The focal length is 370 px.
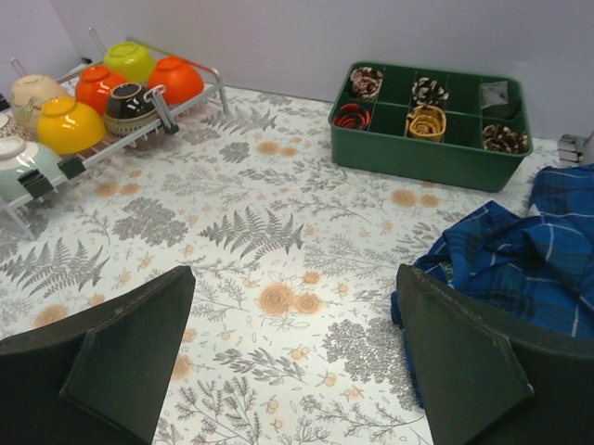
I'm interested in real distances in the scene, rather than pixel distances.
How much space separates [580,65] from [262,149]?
1.812 feet

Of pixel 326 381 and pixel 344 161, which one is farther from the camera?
pixel 344 161

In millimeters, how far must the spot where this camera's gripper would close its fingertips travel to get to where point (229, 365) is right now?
312

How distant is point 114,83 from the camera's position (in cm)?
67.4

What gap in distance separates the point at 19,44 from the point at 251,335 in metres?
0.868

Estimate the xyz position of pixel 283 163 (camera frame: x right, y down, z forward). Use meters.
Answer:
(-0.024, -0.111, 0.643)

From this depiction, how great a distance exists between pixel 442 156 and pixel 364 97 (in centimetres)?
19.3

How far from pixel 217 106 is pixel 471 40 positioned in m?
0.498

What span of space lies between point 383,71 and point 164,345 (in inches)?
27.79

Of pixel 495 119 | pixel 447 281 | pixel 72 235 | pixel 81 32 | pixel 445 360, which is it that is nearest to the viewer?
pixel 445 360

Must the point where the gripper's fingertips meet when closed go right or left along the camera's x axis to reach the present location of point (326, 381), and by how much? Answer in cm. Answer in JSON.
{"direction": "right", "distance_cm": 3.3}

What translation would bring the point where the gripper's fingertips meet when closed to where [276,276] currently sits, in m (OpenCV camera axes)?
(-0.027, 0.048, 0.344)

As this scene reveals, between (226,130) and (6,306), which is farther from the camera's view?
(226,130)

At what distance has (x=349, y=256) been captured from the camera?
0.511 meters

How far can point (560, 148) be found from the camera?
663 mm

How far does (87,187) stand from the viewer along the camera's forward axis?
61.8 centimetres

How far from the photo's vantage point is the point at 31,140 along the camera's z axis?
62.5 cm

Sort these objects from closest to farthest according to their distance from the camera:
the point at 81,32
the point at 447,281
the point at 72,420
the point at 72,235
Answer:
the point at 72,420 < the point at 447,281 < the point at 72,235 < the point at 81,32

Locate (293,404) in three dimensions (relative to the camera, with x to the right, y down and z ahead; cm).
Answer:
(-0.4, 19.1, 38.9)

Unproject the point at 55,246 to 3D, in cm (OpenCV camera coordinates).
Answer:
(-36.1, 2.9, 53.8)

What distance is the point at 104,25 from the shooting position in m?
0.851

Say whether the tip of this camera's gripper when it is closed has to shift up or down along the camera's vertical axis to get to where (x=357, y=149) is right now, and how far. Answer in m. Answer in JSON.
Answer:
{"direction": "up", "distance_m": 0.143}

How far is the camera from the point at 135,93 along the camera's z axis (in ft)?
2.006

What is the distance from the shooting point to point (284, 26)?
71.0cm

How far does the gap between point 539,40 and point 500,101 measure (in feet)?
0.347

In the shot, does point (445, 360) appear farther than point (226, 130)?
No

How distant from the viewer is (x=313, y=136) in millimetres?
690
